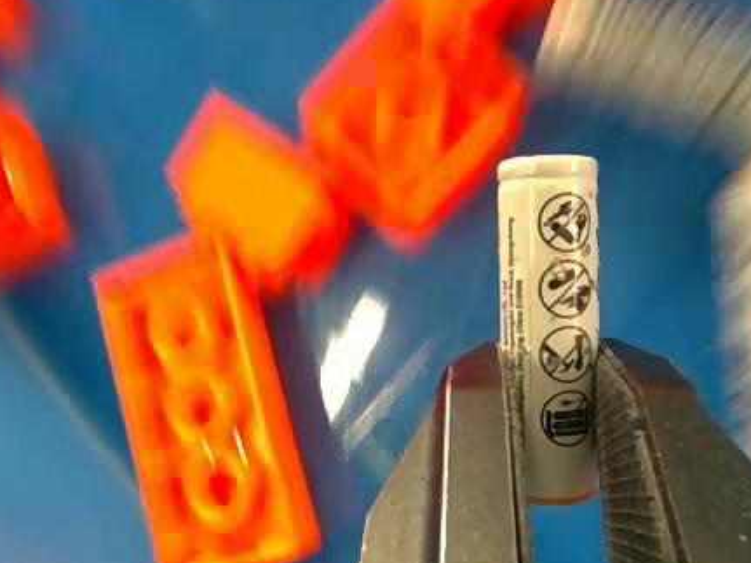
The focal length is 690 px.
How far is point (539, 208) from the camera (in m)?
0.09
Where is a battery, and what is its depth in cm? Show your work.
Pixel: (548, 192)
Edges: (548, 156), (548, 502)
Apparent size = 502 - 156 = 346 px
Physical size ~ 4.7 cm
Depth = focal length * physical size / apparent size = 690 * 4.7 / 346 = 9.4 cm
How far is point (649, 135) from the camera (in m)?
0.13
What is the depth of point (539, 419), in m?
0.09
